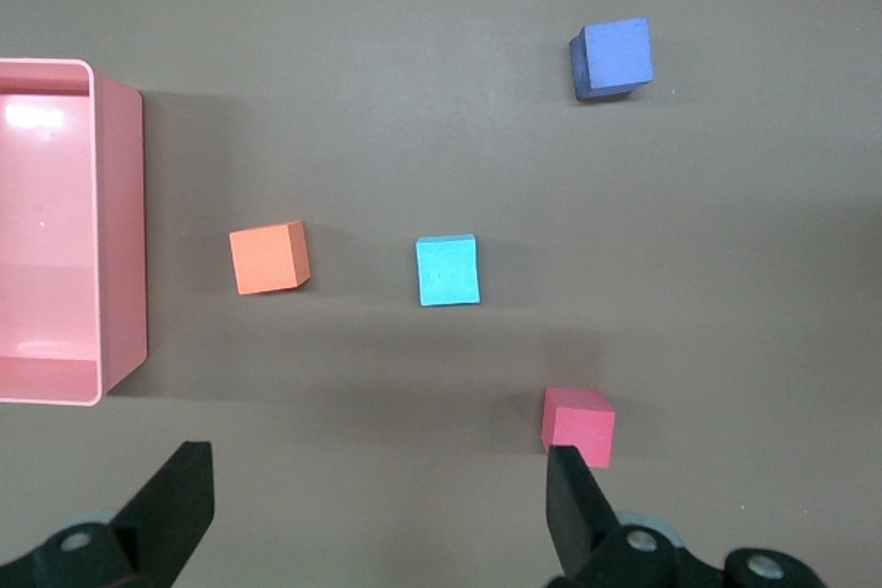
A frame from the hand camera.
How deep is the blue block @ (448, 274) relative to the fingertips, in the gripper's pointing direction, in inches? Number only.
15.2
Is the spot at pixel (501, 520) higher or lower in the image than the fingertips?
lower
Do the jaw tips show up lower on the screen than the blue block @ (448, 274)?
yes
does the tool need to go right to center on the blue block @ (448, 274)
yes
